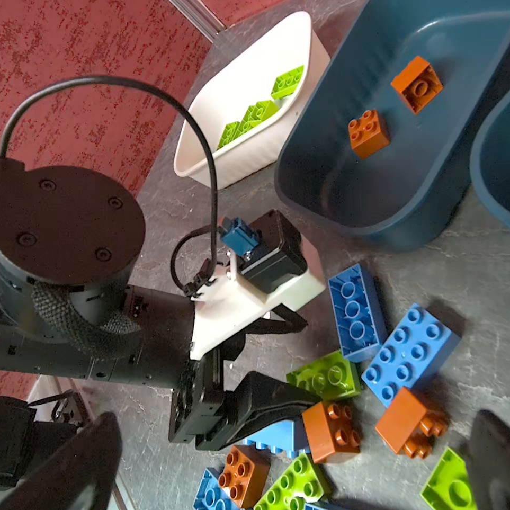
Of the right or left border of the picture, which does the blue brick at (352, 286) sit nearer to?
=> Right
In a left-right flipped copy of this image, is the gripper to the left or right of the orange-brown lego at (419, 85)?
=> Right
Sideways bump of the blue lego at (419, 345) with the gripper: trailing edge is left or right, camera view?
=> Left
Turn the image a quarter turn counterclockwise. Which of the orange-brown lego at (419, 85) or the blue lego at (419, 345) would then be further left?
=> The orange-brown lego
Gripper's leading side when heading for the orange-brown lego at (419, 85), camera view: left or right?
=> Right
